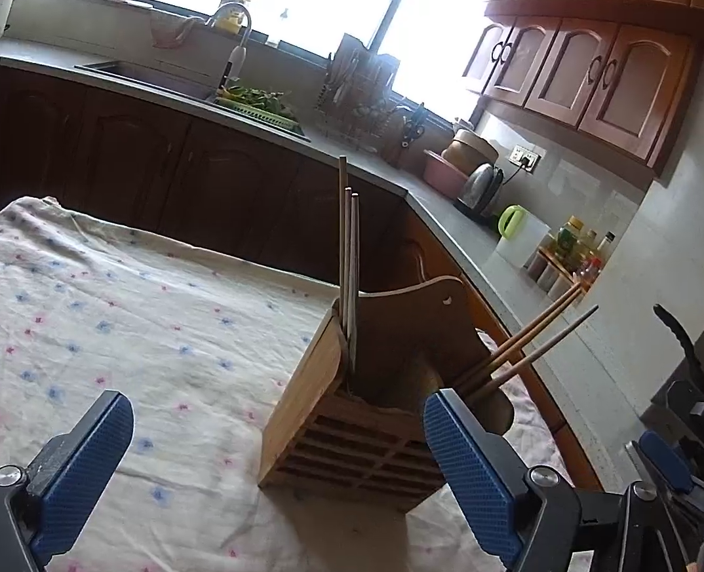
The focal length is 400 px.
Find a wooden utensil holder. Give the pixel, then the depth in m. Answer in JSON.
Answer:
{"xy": [347, 411], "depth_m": 0.236}

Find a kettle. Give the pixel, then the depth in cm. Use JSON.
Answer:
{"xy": [480, 184], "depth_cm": 143.9}

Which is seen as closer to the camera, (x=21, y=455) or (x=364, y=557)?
(x=21, y=455)

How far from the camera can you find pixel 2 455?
171 millimetres

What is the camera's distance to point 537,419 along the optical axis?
0.568 metres

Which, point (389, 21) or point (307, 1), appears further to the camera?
point (389, 21)

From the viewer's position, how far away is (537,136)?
1561 mm

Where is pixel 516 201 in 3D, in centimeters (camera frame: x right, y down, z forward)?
(70.9, -34.9, 160.0)

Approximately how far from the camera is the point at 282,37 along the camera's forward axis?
1.548 m

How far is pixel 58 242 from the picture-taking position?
1.169 feet

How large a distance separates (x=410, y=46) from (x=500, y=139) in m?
0.626

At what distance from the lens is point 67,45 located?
1175mm

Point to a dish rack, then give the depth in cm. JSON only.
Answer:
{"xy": [360, 95], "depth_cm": 145.9}

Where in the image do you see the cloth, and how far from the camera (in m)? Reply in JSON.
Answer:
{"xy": [65, 312], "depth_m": 0.298}

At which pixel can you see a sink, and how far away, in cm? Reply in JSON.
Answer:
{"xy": [162, 75], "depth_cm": 132.1}

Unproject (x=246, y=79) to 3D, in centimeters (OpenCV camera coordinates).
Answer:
(-40.0, -84.4, 145.5)

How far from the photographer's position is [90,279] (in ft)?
1.141

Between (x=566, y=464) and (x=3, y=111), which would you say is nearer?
(x=566, y=464)

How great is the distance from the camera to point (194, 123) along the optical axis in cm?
105.0

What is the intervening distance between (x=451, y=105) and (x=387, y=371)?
77.40 inches

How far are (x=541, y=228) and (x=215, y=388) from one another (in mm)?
1098

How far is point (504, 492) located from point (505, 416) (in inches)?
8.64
